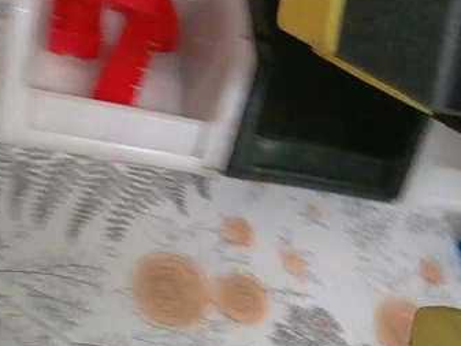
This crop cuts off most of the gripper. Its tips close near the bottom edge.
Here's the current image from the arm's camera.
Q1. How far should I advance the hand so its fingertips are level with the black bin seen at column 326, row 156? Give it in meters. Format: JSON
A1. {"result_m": 0.205}

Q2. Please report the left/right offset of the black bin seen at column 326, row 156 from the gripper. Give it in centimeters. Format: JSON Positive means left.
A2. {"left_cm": -8.1}

